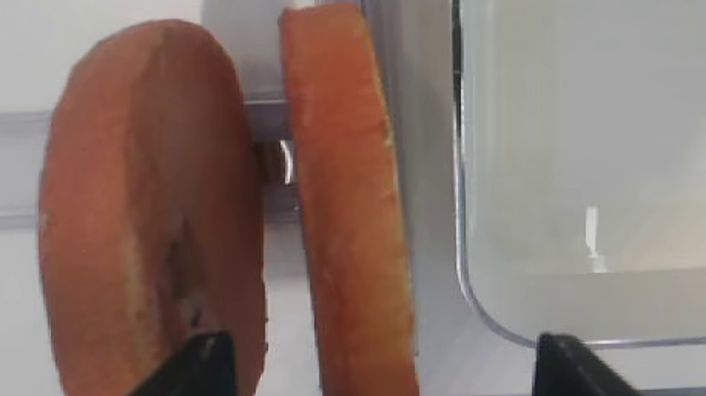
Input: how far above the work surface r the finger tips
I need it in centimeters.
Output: 10.4
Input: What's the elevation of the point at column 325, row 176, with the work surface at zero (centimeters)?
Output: 9.1
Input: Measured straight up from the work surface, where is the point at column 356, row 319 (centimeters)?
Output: 10.1
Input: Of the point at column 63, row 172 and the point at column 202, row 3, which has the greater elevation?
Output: point at column 63, row 172
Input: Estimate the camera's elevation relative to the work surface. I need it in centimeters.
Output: 20.4
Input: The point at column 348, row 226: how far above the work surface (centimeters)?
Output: 9.6
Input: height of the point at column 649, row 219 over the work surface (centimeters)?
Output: 0.0
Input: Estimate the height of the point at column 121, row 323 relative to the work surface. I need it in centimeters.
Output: 10.1
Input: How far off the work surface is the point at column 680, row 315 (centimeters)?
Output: 1.8
